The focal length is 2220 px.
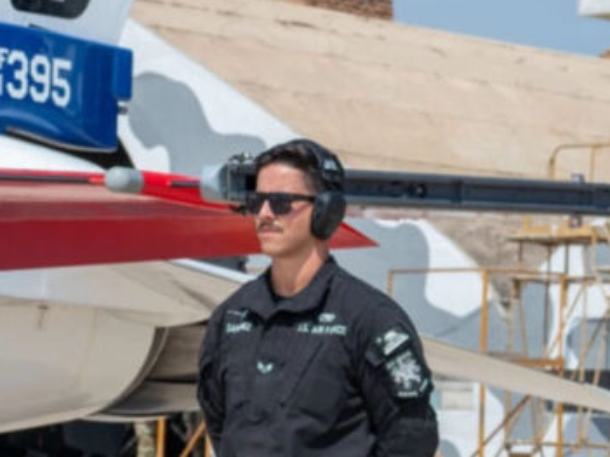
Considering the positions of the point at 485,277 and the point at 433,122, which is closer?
the point at 485,277

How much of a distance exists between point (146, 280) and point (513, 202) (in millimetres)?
1870

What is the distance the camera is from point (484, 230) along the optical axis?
26818 millimetres

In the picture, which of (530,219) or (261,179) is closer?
(261,179)

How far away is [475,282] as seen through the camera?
79.2ft

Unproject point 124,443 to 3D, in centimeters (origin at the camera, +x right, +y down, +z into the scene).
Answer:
(-255, 305, 3146)

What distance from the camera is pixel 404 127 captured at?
30.6 metres

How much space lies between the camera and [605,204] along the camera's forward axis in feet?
32.6

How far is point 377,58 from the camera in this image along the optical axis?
32.6m

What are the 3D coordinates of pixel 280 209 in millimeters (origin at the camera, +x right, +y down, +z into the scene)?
(-62, -49, 5671)

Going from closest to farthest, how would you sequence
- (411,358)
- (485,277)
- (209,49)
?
(411,358) < (485,277) < (209,49)

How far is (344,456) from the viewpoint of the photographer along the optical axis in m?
5.53

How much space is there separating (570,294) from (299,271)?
18.6 metres

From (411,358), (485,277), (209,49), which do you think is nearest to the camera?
(411,358)

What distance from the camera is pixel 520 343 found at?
24189 mm

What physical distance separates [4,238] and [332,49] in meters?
23.1

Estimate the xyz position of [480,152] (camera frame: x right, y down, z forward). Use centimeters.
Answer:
(246, -108, 3149)

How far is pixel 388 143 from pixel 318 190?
24156mm

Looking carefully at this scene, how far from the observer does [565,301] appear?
74.6ft

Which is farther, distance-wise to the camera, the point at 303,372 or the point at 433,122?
the point at 433,122

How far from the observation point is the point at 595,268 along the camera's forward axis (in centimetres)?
2293

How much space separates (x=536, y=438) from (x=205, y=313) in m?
12.4

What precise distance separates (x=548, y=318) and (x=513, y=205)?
14.0 m
